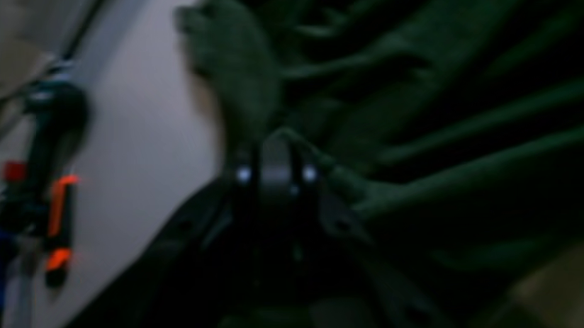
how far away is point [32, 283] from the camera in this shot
48.1 cm
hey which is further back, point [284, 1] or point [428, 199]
Point [284, 1]
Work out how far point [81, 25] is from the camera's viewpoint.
59.1 cm
